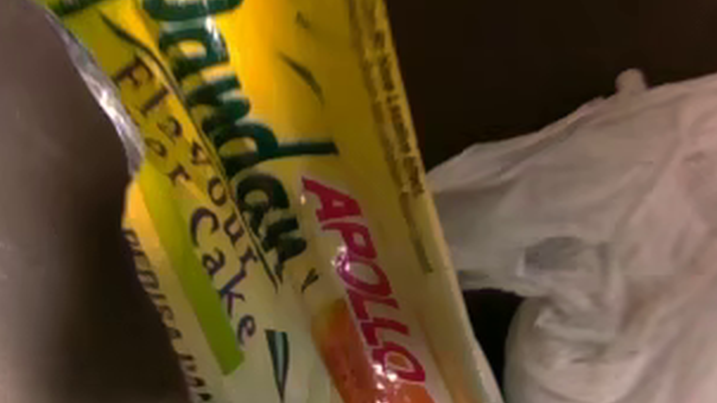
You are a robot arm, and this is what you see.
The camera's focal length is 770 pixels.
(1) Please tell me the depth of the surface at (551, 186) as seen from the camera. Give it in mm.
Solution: 107
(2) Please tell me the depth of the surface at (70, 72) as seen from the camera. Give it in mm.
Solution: 100
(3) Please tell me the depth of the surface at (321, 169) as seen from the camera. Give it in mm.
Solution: 86
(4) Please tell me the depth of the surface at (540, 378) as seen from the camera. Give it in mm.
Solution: 106
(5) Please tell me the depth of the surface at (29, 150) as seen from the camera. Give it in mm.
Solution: 100
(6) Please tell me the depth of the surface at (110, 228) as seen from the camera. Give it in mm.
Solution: 104
